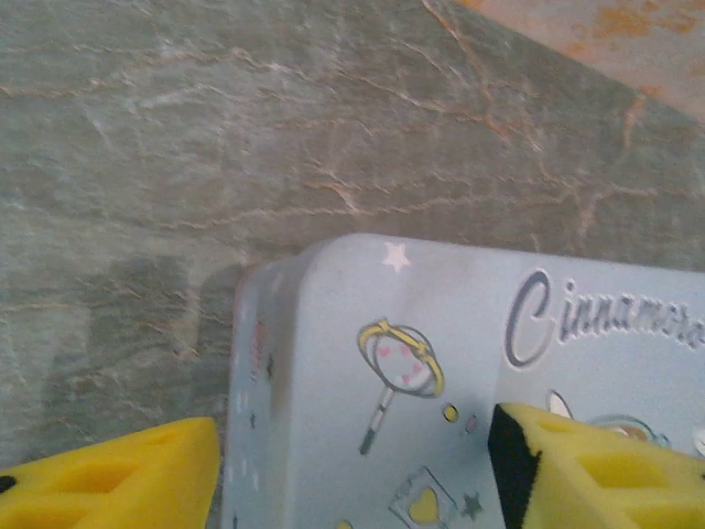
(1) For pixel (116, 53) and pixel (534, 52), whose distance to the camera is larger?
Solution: pixel (534, 52)
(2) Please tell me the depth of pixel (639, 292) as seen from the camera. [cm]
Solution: 12 cm
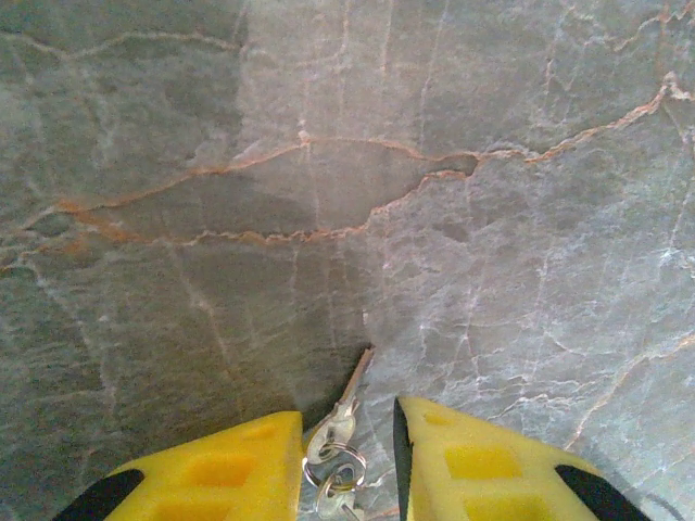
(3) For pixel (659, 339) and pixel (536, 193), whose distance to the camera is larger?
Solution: pixel (659, 339)
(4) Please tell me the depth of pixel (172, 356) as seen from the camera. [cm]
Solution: 8 cm
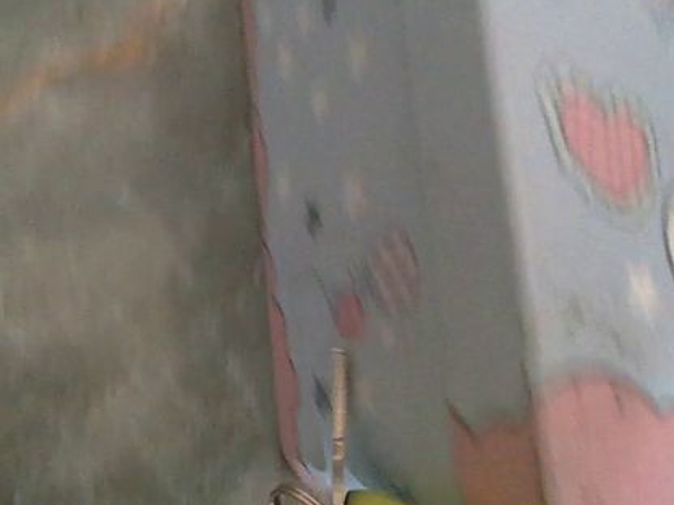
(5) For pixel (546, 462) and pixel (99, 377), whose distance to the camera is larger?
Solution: pixel (99, 377)
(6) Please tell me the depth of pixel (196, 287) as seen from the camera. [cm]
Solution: 12 cm
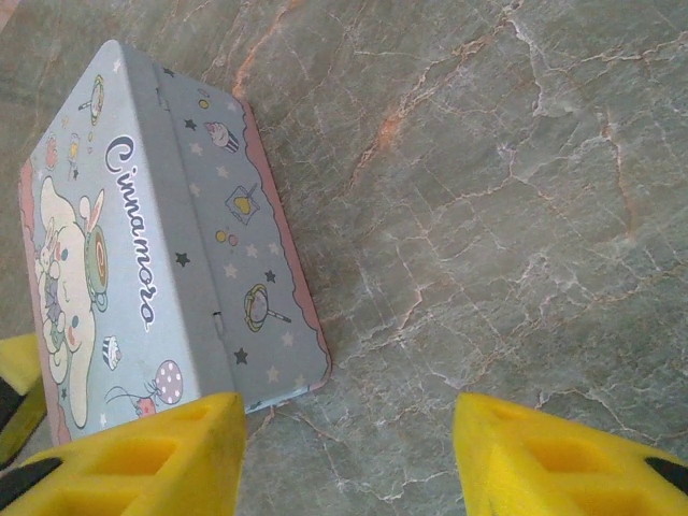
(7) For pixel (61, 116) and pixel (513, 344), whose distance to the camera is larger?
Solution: pixel (61, 116)
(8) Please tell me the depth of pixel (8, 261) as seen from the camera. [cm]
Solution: 47 cm
